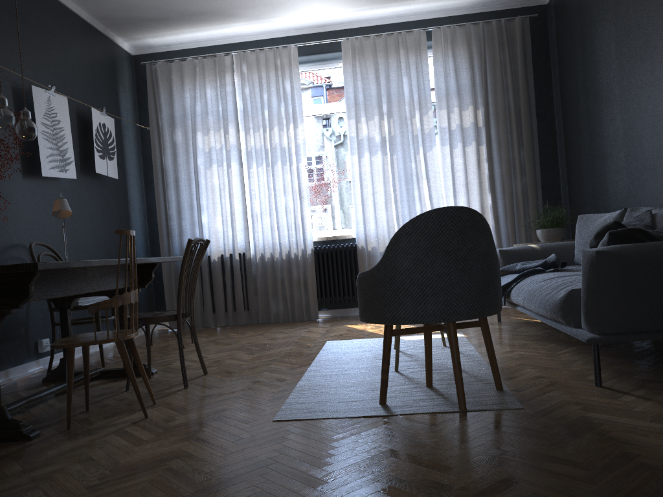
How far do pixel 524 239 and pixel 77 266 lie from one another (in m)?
4.26

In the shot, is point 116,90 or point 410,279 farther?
point 116,90

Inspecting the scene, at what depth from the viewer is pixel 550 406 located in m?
2.24

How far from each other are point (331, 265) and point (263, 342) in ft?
4.88

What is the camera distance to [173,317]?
10.4 ft

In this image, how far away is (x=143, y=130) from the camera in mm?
6139

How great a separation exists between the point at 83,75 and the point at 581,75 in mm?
4327

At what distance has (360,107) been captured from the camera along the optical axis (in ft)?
18.8

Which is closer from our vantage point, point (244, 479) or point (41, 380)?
point (244, 479)

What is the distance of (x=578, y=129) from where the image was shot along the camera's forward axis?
507 centimetres

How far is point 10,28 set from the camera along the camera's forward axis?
13.5 feet

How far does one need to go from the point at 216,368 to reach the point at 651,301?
2.45 meters

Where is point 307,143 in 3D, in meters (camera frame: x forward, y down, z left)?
(6.17, -1.22, 0.25)

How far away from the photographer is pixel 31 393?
3.31 meters

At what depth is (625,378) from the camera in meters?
2.57

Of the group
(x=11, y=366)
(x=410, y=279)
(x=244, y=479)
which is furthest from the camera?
(x=11, y=366)

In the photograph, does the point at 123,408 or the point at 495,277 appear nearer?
the point at 495,277

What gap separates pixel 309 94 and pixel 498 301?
4323 mm

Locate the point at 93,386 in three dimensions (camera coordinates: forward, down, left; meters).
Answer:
(3.37, 0.76, 1.39)

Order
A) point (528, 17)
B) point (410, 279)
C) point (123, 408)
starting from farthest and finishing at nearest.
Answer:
1. point (528, 17)
2. point (123, 408)
3. point (410, 279)

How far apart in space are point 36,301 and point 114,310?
5.51 feet

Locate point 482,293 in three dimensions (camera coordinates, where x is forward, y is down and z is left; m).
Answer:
(2.32, 0.14, -0.61)

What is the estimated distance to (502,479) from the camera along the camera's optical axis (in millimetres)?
1593
